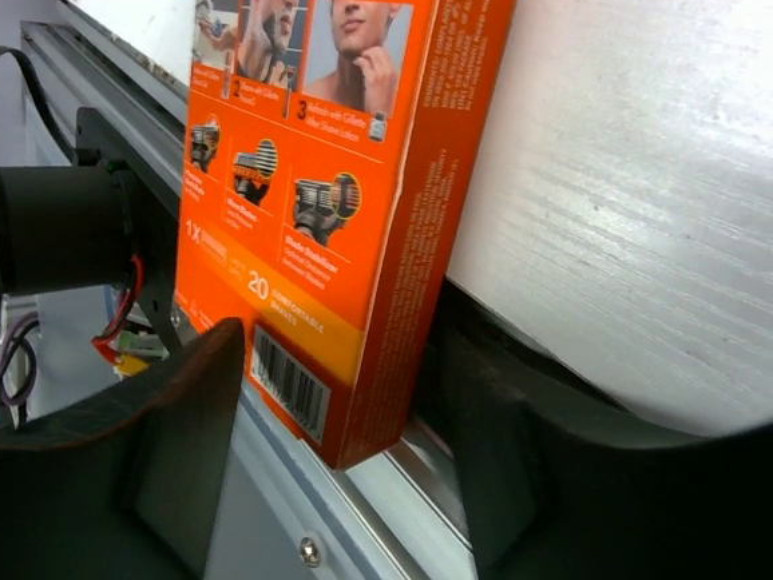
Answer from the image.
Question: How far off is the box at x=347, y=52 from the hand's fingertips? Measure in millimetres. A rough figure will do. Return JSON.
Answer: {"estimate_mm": 73}

